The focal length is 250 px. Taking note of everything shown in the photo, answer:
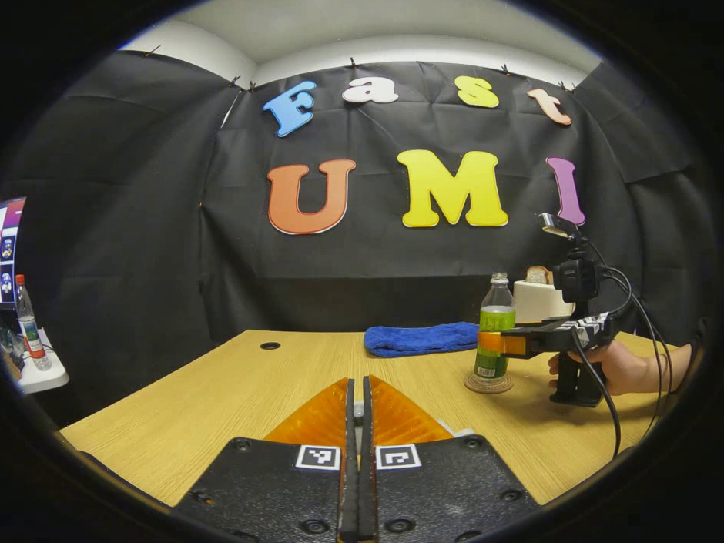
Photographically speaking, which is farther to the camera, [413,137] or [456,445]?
[413,137]

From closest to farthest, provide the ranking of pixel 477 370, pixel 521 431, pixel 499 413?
pixel 521 431 < pixel 499 413 < pixel 477 370

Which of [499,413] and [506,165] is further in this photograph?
[506,165]

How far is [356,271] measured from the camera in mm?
718

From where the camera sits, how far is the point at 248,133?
789 mm

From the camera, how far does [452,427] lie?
9.43 inches

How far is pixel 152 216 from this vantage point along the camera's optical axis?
22.39 inches

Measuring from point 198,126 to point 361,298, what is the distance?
1.03m

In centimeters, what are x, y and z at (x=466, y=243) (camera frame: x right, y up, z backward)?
(31.3, 9.8, -68.7)

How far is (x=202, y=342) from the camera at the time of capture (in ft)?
2.38

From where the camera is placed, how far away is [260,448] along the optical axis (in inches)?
2.42

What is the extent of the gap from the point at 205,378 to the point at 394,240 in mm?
626

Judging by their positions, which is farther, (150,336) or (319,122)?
(319,122)

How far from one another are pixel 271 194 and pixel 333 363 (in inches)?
25.58

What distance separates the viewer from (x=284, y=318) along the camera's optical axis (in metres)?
0.75

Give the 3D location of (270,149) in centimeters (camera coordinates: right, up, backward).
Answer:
(-34.5, 53.5, -78.9)

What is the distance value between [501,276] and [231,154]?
1.02 m

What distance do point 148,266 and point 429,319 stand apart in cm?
90.2

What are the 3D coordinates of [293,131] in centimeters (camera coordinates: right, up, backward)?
(-26.2, 61.9, -78.4)

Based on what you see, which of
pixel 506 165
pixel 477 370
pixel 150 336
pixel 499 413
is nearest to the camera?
pixel 499 413

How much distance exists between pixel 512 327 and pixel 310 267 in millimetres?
580

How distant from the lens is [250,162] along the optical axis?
783mm

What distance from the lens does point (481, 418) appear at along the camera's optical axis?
0.24m
